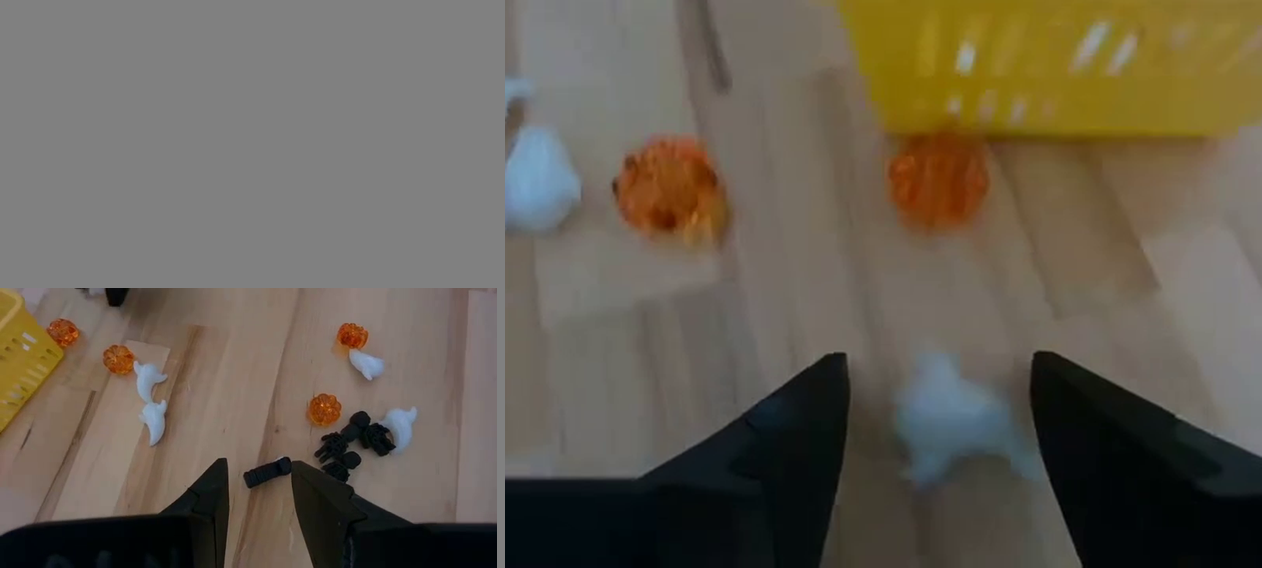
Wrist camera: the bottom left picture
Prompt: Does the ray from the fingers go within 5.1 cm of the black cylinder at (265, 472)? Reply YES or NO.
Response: YES

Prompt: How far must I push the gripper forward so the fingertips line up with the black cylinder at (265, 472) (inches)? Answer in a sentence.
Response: The approach-axis offset between the TCP and the black cylinder at (265, 472) is 2.1 in.

